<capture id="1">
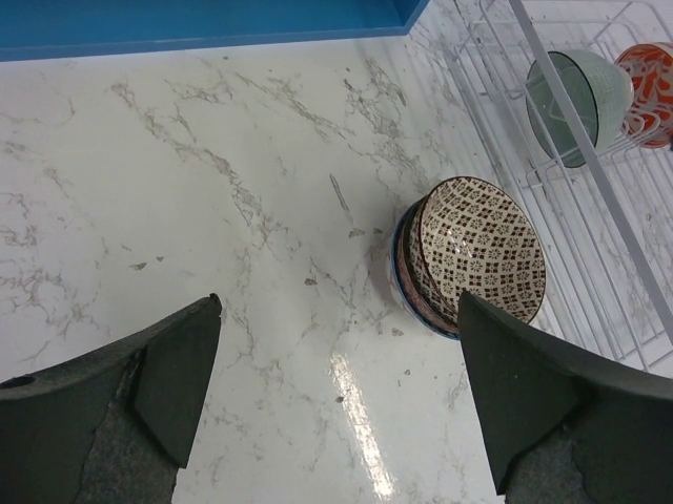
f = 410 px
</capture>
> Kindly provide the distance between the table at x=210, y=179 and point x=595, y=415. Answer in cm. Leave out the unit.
30.9
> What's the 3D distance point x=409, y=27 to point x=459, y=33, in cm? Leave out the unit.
8.3
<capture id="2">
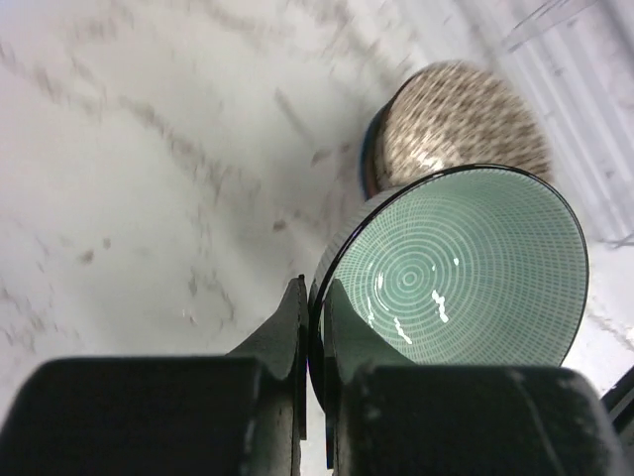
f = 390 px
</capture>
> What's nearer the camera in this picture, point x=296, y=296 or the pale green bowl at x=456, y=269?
point x=296, y=296
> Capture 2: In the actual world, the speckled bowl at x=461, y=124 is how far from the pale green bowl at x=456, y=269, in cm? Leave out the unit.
13.6
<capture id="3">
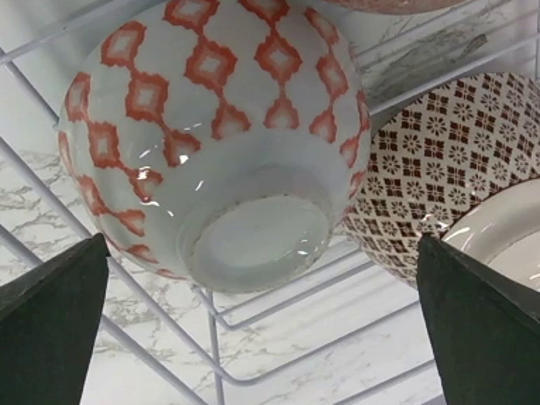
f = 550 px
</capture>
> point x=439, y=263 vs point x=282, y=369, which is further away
point x=282, y=369
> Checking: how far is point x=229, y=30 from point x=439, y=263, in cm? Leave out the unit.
8.9
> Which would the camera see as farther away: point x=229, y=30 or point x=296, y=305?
point x=296, y=305
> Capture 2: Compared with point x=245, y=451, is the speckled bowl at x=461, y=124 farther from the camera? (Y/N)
Y.
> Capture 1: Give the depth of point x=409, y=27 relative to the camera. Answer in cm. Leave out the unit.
43.7
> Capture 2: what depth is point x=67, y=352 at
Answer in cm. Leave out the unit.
24.0
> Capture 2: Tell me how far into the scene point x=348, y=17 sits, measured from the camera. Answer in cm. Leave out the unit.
31.0
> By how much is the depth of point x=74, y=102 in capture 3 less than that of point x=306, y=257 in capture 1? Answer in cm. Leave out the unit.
16.2
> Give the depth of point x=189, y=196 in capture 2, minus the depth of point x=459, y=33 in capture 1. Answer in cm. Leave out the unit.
-21.6
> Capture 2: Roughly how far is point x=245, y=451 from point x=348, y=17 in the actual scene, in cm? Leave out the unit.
34.0
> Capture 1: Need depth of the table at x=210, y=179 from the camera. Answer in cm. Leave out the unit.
32.6
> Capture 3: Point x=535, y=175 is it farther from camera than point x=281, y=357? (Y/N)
N.
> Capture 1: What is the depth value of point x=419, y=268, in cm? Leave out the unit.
27.3
